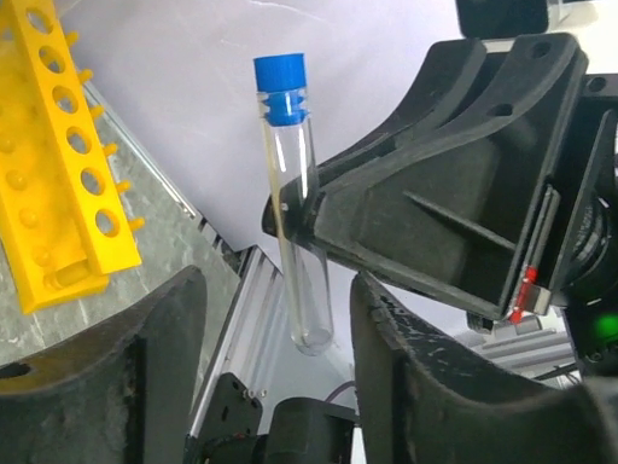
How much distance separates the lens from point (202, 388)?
531 millimetres

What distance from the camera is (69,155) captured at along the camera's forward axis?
358 millimetres

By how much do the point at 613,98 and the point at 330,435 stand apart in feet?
1.109

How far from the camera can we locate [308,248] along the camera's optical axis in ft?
0.446

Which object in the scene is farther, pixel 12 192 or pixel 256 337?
pixel 256 337

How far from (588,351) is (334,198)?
191 millimetres

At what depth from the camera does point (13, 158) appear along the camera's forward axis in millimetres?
403

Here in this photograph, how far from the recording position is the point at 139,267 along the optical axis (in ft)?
1.658

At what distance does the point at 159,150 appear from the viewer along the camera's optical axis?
61.0cm

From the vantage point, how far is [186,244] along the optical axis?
0.577 meters

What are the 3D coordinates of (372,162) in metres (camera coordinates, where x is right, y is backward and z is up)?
(0.018, -0.149, 0.020)

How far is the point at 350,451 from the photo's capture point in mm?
430

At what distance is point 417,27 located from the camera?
0.488 meters

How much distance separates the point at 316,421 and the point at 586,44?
1.345ft

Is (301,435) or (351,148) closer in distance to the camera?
(351,148)

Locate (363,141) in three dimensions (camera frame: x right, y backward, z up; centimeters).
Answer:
(1.7, -16.5, 2.8)

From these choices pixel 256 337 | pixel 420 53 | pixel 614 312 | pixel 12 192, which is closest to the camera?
pixel 614 312

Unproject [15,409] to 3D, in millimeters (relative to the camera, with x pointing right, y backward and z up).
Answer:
(-27, -48, -17)

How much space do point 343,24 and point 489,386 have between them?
1.573ft

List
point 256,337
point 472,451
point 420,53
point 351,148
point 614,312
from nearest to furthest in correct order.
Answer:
point 472,451 → point 351,148 → point 614,312 → point 420,53 → point 256,337

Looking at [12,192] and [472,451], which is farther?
[12,192]

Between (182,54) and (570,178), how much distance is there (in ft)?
1.477

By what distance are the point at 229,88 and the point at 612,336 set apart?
1.417 feet
